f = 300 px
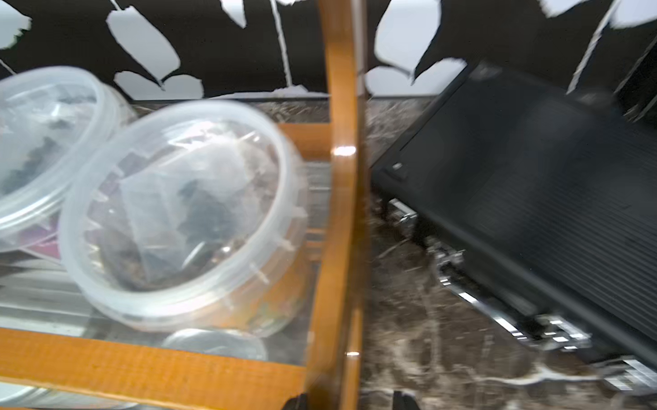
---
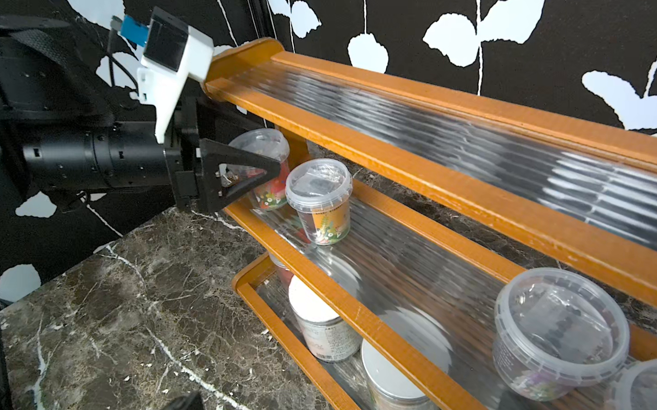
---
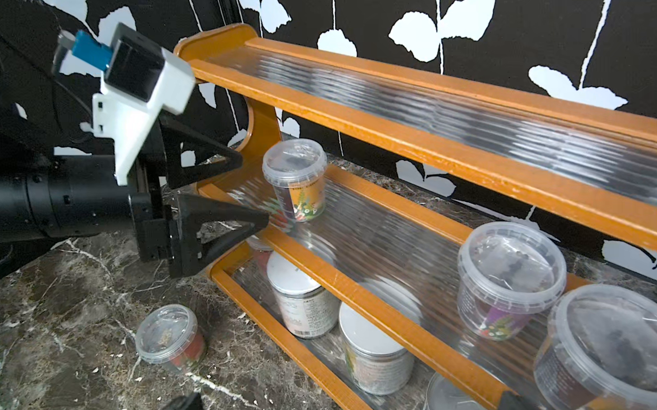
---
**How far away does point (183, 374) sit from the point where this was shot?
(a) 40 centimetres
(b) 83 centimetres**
(a)

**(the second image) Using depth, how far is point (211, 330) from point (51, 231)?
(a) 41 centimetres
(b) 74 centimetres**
(a)

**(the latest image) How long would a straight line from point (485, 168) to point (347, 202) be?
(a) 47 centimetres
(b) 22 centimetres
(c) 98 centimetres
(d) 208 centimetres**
(b)

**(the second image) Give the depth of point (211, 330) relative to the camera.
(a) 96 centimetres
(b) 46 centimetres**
(b)

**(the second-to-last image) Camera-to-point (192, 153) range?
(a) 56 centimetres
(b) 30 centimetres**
(b)

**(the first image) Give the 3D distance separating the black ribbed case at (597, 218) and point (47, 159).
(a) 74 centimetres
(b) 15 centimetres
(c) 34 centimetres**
(c)

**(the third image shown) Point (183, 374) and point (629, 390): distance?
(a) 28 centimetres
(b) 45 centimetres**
(b)

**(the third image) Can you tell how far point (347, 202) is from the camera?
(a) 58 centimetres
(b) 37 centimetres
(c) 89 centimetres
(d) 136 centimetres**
(b)

